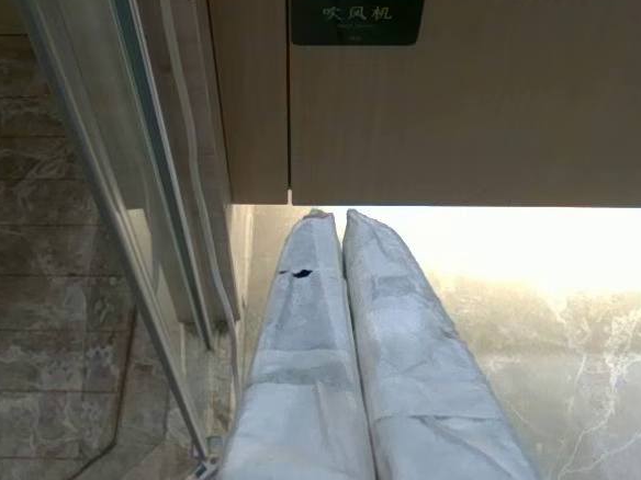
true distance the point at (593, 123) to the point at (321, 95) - 23 cm.
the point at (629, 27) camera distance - 54 cm.
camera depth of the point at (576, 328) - 83 cm.
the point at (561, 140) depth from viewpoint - 64 cm.
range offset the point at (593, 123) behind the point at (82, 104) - 33 cm.
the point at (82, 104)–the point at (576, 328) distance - 69 cm.
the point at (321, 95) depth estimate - 58 cm.
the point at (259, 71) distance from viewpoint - 56 cm.
